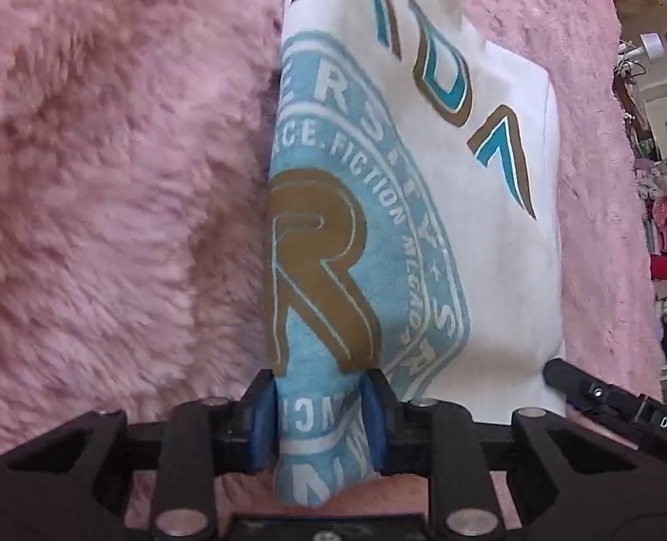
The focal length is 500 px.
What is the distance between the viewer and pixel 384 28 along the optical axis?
0.228m

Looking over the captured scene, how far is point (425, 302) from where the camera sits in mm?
196

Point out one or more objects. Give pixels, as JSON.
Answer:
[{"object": "folded white printed T-shirt", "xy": [453, 238]}]

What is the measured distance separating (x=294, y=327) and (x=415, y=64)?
0.168 m

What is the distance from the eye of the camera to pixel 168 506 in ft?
0.207

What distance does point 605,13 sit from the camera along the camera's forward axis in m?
1.227

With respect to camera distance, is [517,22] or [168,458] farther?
[517,22]

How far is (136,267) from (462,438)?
0.086 metres

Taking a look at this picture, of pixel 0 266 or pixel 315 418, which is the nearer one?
pixel 0 266

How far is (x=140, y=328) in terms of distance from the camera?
0.379 ft

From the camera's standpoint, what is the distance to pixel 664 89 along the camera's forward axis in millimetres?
2182

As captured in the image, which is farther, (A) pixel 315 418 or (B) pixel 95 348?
(A) pixel 315 418

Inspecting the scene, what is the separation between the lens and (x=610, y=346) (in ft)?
1.608

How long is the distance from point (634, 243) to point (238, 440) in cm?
82.1

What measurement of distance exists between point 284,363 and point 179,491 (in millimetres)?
75

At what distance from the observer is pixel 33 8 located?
0.101 meters

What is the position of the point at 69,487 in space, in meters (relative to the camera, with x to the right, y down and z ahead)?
(-0.040, 0.033, 0.062)

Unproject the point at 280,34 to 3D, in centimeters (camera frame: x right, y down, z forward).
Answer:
(-2.2, -9.7, 18.7)
